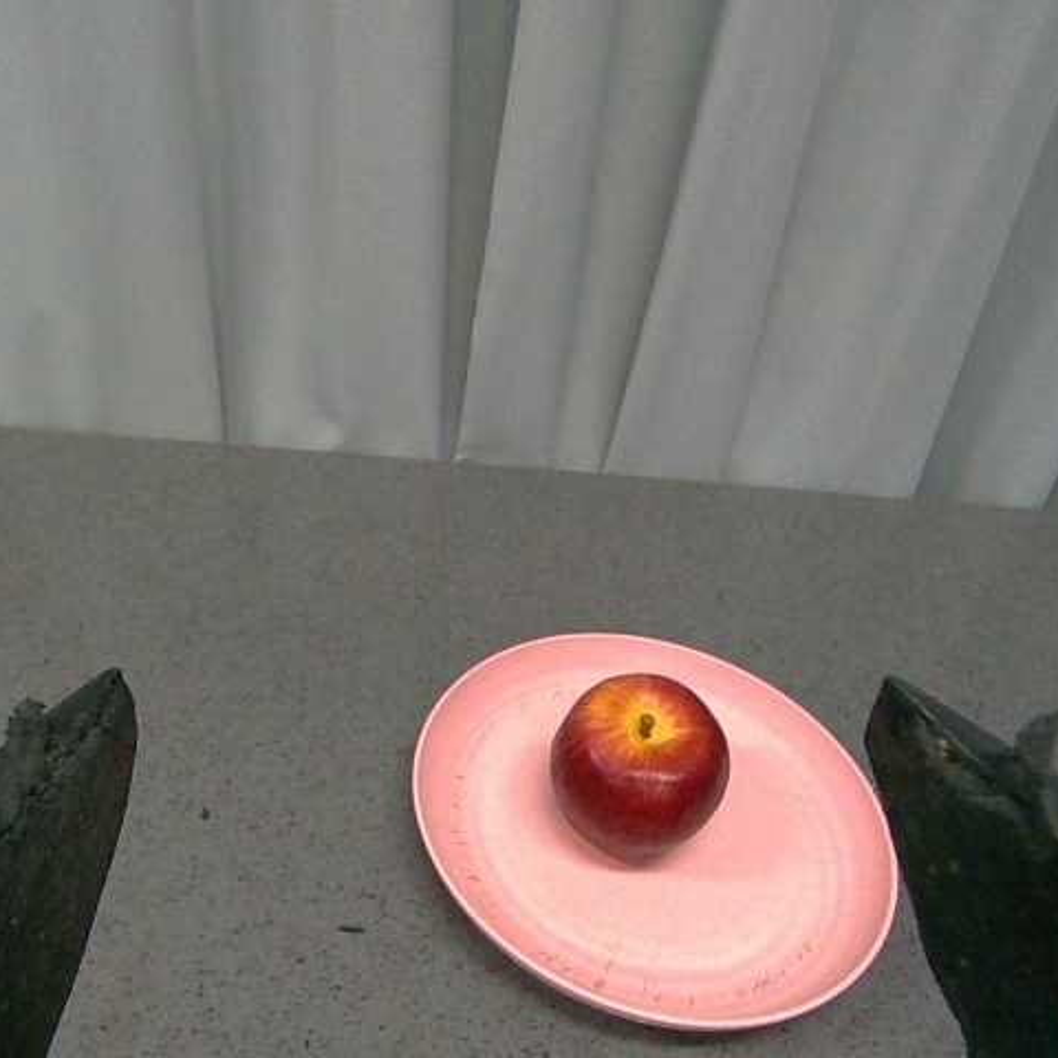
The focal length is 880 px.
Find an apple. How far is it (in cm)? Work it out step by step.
Position in the image: (638, 748)
Edge pixels: (573, 829), (702, 699)
Size in pixels = √((702 − 573)² + (829 − 699)²) = 183 px
True size ≈ 8.3 cm
Depth = focal length × true size ÷ size in pixels = 880 × 8.3 ÷ 183 = 39.9 cm
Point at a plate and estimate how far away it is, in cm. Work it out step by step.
Position in the image: (759, 920)
Edge pixels: (428, 718), (879, 944)
Size in pixels = √((879 − 428)² + (944 − 718)²) = 504 px
True size ≈ 22.1 cm
Depth = focal length × true size ÷ size in pixels = 880 × 22.1 ÷ 504 = 38.6 cm
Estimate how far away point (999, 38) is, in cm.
55.8
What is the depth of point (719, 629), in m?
0.57
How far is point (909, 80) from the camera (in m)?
0.57
